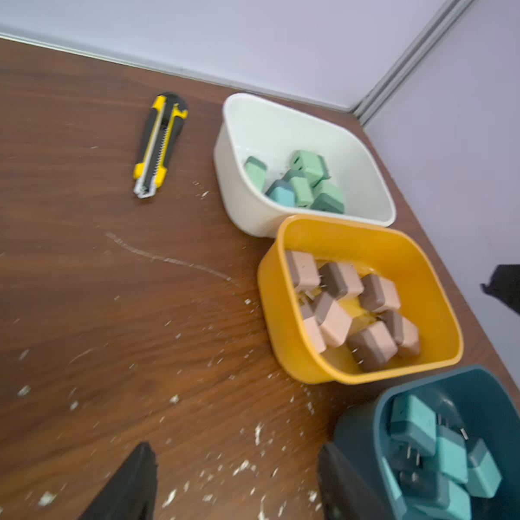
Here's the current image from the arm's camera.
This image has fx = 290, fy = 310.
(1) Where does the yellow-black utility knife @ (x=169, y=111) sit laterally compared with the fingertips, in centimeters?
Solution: 7.7 cm to the left
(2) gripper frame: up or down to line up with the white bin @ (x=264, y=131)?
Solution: up
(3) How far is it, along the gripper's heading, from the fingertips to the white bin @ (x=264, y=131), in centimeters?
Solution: 38.5 cm
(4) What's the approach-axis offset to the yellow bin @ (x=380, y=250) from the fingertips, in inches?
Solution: 12.2 in
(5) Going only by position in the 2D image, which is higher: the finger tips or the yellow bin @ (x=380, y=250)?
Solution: the yellow bin @ (x=380, y=250)
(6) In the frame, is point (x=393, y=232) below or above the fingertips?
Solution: above
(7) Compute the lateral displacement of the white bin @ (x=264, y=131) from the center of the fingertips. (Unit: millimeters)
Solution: 45 mm to the right
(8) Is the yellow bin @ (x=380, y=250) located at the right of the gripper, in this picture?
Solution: yes
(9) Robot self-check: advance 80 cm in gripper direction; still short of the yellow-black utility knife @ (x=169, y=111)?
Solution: no
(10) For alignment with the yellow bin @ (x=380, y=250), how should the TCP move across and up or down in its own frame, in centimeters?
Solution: 20.2 cm to the right, 5.5 cm down
